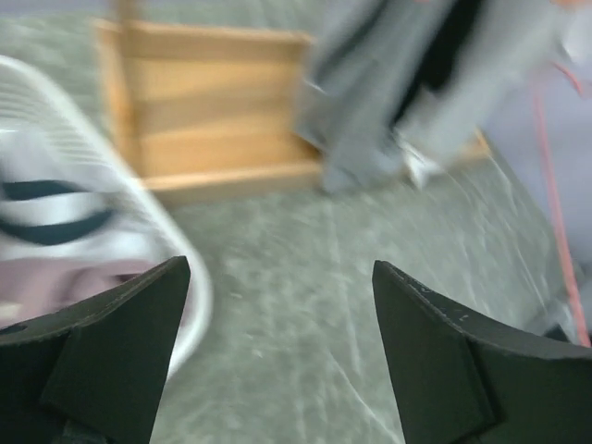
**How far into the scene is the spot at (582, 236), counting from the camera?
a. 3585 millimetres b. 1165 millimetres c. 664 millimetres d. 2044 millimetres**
c

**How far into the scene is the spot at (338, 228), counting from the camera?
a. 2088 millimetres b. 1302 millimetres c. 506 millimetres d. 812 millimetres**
c

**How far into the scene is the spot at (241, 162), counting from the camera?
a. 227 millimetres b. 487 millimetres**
b

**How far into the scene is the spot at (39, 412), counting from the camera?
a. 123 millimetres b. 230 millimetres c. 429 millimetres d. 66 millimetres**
d

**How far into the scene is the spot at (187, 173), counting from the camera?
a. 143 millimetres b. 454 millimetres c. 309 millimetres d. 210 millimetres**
b

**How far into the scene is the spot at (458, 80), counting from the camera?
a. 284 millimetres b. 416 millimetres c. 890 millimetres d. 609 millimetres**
b

